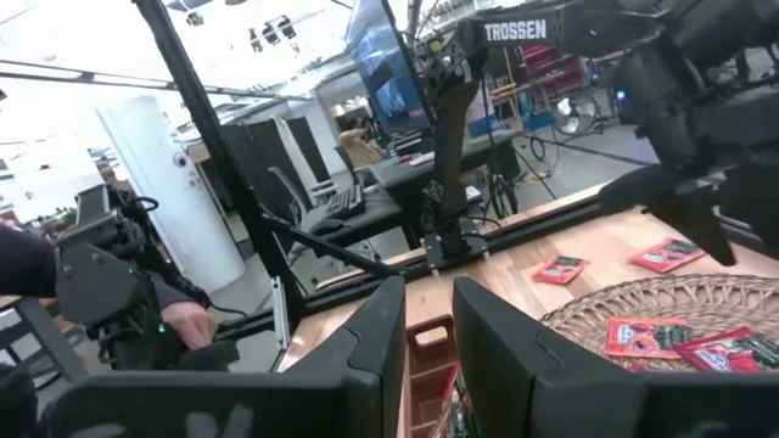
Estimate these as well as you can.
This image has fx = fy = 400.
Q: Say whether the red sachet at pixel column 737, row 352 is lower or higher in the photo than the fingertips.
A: Lower
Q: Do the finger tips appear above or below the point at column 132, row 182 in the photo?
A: Below
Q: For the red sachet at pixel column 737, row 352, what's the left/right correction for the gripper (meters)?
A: Right: 0.320 m
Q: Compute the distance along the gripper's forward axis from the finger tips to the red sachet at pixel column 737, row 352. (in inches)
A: About 8.3 in
